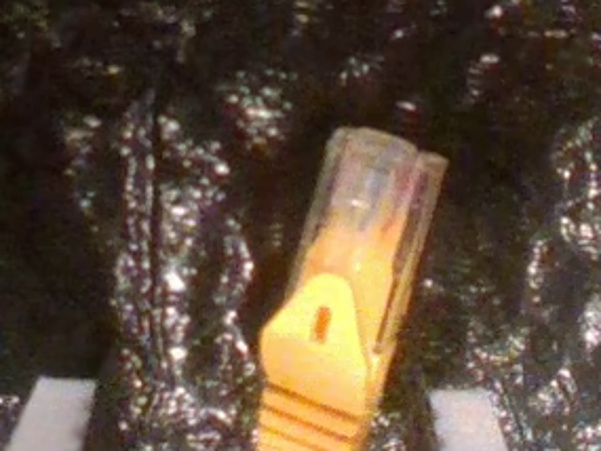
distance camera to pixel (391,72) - 130mm
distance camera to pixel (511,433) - 159mm
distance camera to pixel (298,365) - 132mm
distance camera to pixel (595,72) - 133mm
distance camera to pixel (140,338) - 142mm
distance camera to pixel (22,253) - 134mm
